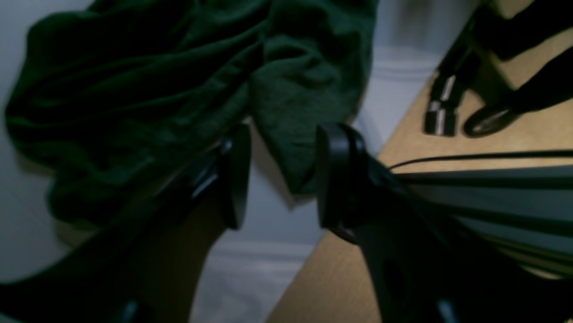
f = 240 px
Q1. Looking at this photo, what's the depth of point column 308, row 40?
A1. 9.1in

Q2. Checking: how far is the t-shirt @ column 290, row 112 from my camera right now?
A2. 8.9in

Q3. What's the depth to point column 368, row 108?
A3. 9.1in

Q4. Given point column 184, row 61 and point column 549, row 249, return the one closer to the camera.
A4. Point column 549, row 249

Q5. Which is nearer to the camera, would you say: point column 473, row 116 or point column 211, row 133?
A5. Point column 211, row 133

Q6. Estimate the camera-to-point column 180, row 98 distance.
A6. 8.7in

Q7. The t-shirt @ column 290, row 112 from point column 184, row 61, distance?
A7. 4.2in

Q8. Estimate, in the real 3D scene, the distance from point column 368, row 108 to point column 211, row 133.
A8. 5.8in

